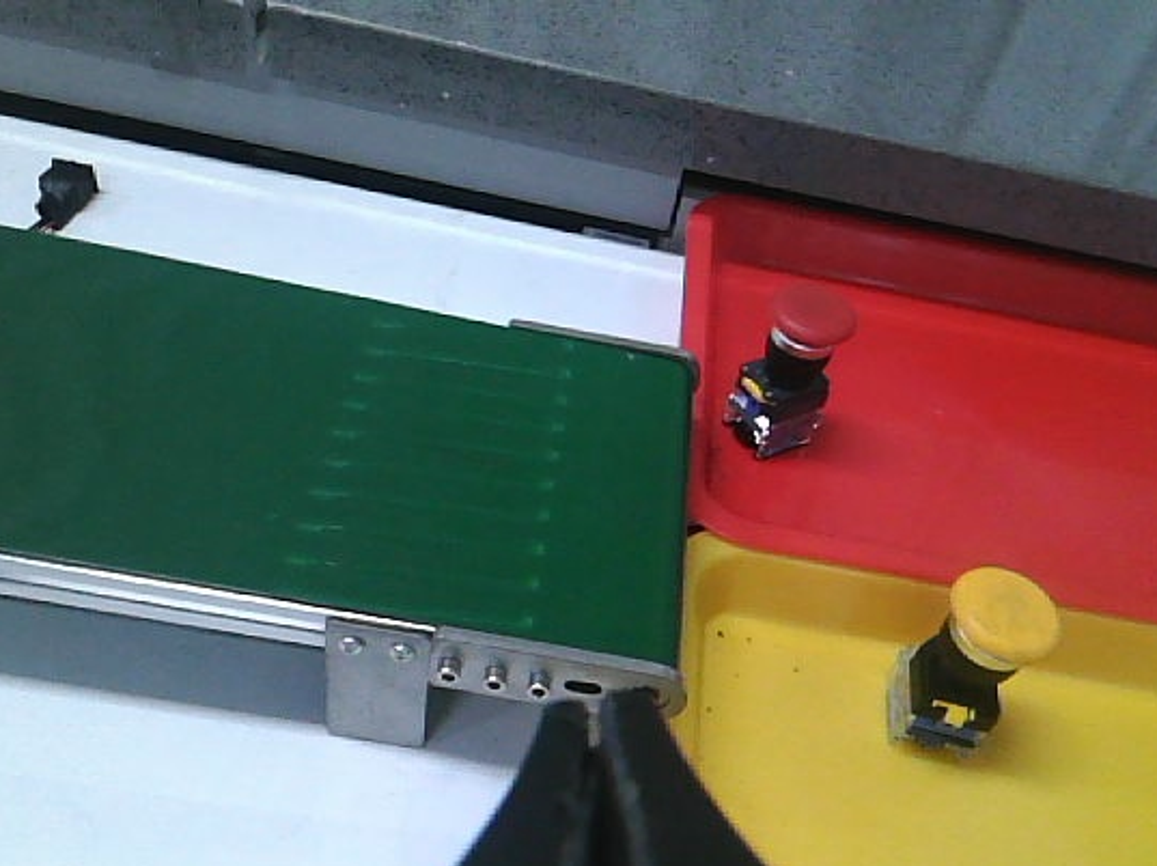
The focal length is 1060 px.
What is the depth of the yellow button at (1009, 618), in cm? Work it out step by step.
Real span: about 3.6 cm
Edge pixels: (951, 618), (1056, 618)
Apparent span = 1056 - 951 = 105 px
Distance from the camera = focal length * real span / apparent span = 1060 * 3.6 / 105 = 36.3 cm
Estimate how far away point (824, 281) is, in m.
0.600
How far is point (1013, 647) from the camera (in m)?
0.351
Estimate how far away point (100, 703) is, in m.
0.369
